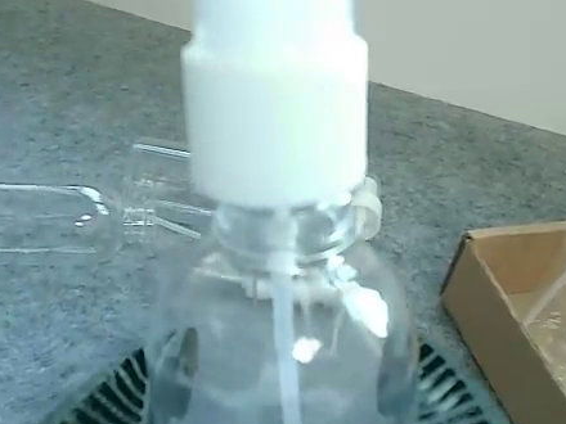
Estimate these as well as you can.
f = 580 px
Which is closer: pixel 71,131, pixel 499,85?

pixel 71,131

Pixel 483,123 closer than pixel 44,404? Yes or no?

no

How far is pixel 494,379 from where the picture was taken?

around 9.6 in

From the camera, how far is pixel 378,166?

around 14.8 in

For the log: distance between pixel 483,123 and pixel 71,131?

around 11.4 in

